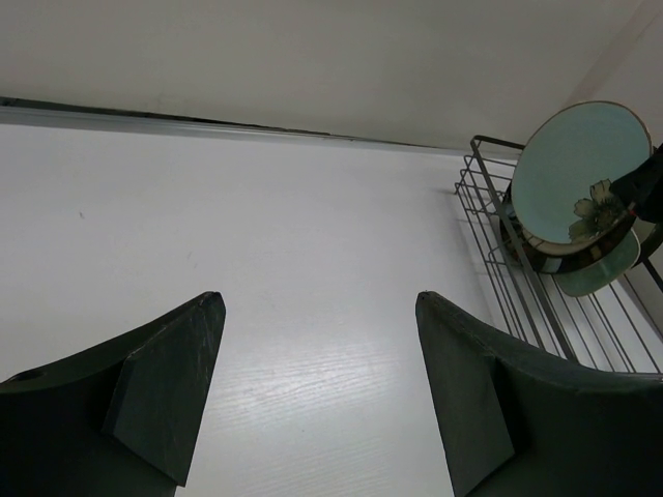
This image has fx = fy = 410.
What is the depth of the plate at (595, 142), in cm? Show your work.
Actual span: about 19.3 cm
Opposite edges: (552, 242), (605, 102)
Span in the image = sqrt((605 - 552)^2 + (242 - 102)^2) = 150 px
Depth = focal length * actual span / span in the image = 410 * 19.3 / 150 = 52.8 cm
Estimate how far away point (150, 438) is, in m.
0.09
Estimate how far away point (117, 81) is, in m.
0.56
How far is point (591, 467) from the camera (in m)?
0.06
